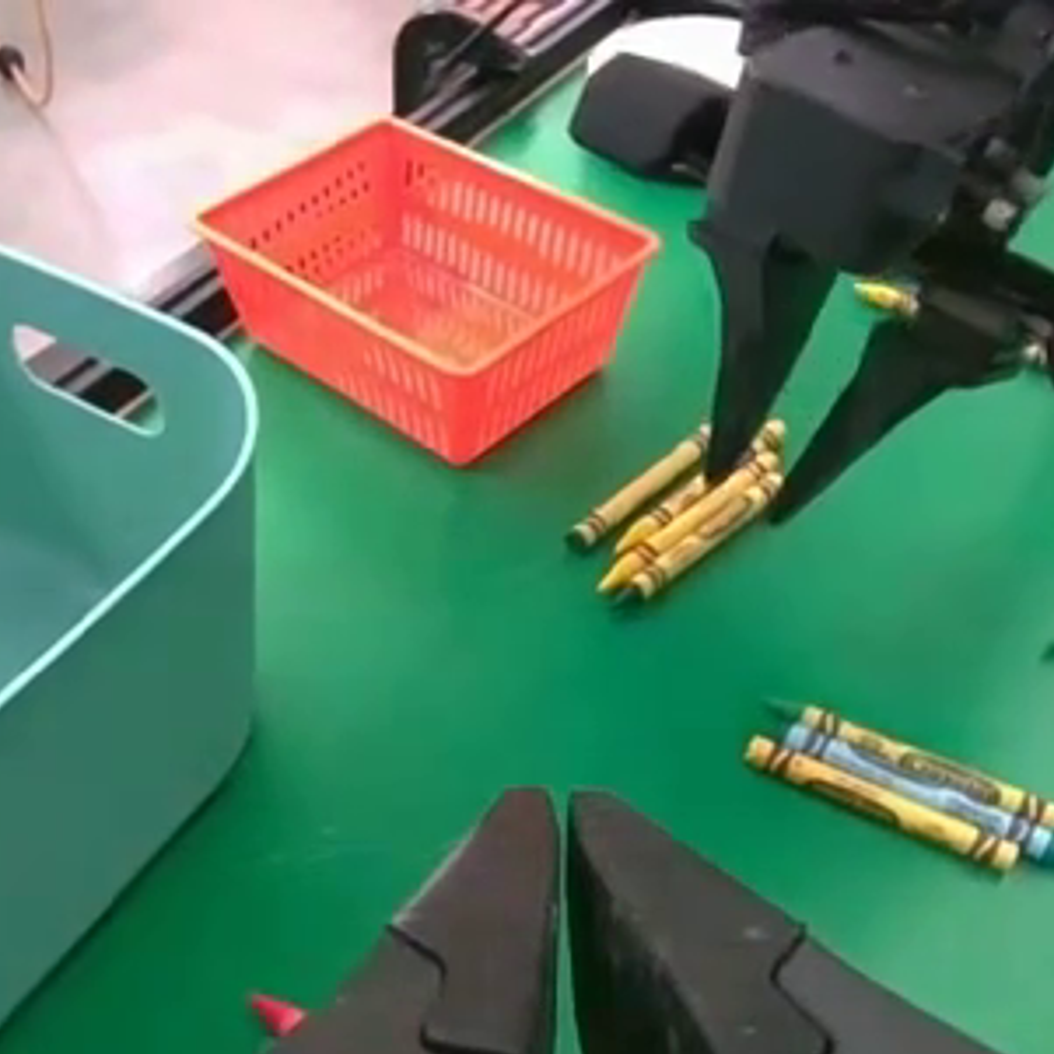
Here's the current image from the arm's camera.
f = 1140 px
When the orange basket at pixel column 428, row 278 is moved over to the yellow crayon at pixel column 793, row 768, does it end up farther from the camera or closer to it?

closer

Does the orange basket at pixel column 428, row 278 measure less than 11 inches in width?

Yes

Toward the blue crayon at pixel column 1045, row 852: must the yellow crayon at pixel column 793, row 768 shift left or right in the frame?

right

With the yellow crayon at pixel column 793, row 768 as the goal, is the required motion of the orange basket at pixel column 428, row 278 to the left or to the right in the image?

right

